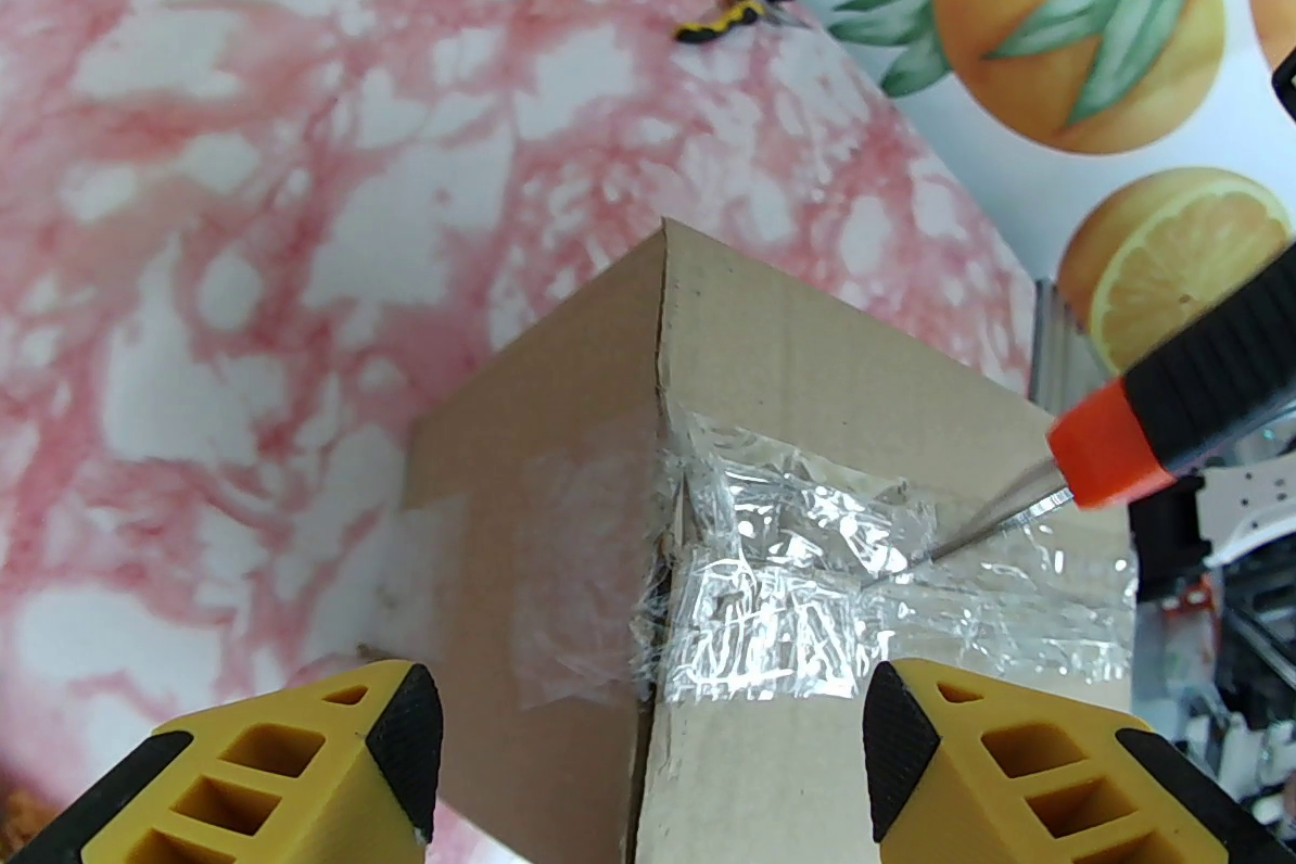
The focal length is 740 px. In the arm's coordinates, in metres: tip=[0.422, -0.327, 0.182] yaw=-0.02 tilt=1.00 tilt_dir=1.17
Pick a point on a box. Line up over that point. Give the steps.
Box: at (617, 788)
Where the gripper would land: (361, 646)
Offset right in the picture ~ 0.015 m
Offset up in the picture ~ -0.022 m
Picture right, in the arm's axes = (cos(yaw), sin(yaw)) = (cos(-0.02), sin(-0.02)) = (1.000, -0.020)
Picture up, in the arm's axes = (-sin(yaw), cos(yaw)) = (0.020, 1.000)
Move = offset right * picture right + offset up * picture up = 0.015 * (1.000, -0.020) + (-0.022) * (0.020, 1.000) = (0.015, -0.022) m
Target = tip + move = (0.422, -0.327) + (0.015, -0.022) = (0.437, -0.349) m
Distance to move = sqrt(0.015**2 + (-0.022)**2) = 0.027 m
Lined up before the move (within 0.02 m)? 0.027 >= 0.02, so no
